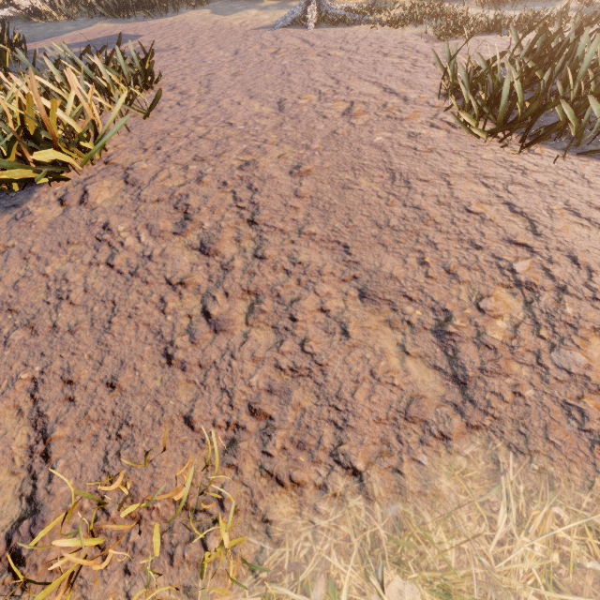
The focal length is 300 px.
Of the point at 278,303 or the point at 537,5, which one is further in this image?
the point at 537,5

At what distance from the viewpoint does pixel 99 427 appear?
217 cm

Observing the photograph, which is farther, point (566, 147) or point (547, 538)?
point (566, 147)

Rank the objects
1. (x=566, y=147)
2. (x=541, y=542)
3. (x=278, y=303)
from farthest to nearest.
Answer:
(x=566, y=147), (x=278, y=303), (x=541, y=542)

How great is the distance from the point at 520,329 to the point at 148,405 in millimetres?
2878

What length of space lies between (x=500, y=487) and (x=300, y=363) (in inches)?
56.8

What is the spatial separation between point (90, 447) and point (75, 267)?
181cm

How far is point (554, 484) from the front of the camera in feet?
5.75

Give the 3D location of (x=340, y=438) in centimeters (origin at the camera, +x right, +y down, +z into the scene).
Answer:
(27, 93, 201)

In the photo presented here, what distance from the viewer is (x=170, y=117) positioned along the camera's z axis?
516 centimetres

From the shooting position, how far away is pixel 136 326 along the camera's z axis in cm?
262

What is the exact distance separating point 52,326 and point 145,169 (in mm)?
2310

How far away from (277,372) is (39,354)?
6.63 feet

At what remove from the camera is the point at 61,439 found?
2.13 metres

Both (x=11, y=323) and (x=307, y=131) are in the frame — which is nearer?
(x=11, y=323)

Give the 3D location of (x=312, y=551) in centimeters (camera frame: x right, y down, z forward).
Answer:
(7, 141, 168)

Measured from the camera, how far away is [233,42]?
934cm

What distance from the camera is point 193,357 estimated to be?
2428 mm

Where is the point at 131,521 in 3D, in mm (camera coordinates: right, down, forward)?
(-1023, 1348, 1824)

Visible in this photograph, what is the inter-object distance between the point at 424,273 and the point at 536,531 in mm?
1836

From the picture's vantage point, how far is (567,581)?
4.97 ft

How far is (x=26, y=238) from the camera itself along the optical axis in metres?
3.23

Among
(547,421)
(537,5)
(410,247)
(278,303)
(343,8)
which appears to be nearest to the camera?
(547,421)
